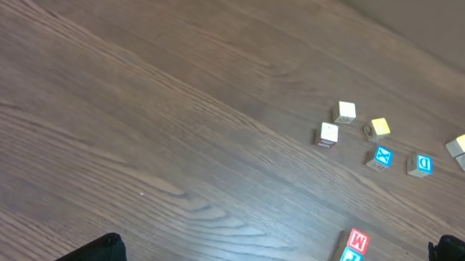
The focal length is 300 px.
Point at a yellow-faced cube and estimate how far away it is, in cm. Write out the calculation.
Pixel: (377, 130)
Edges: (366, 135), (387, 124)
Span in pixels = sqrt((387 - 366)**2 + (135 - 124)**2) = 24 px
Real span ~ 4.1 cm
Depth = focal length * real span / span in pixels = 300 * 4.1 / 24 = 51.2 cm
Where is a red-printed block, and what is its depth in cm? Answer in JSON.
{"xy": [359, 240], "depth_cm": 44.6}
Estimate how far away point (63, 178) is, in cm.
40.3
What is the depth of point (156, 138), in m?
0.455
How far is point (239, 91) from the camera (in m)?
0.520
